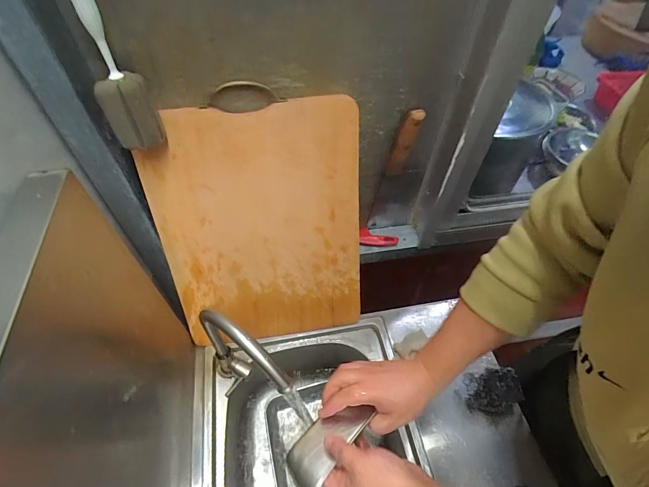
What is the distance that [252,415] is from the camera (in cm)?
73.1

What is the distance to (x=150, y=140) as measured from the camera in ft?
1.379

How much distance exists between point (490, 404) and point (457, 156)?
41.5cm

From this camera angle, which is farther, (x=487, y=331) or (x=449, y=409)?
(x=449, y=409)

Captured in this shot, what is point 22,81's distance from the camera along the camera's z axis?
1.154 ft

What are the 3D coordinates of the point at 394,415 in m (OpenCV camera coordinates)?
(0.087, 0.215, 0.441)

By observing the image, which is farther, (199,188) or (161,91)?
(199,188)

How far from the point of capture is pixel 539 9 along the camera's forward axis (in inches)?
15.53

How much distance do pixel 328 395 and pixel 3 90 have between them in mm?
489

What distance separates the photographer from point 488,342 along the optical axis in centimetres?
44.2

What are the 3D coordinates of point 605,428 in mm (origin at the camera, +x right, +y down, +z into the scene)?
(266, 175, 335)

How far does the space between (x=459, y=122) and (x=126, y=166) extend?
507mm

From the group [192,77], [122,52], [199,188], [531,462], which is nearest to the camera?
[122,52]

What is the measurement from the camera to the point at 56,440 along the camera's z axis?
19.15 inches

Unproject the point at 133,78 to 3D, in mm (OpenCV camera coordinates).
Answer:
(-207, -178, 382)

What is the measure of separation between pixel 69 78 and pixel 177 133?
0.122m

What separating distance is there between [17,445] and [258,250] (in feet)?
1.305

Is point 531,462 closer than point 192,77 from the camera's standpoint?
No

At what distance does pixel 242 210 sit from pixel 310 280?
179 mm

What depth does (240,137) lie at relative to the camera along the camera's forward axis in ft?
1.541

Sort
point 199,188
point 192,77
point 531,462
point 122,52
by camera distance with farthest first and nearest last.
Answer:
point 531,462, point 199,188, point 192,77, point 122,52

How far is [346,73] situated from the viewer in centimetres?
47.7

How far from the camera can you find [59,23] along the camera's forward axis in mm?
353
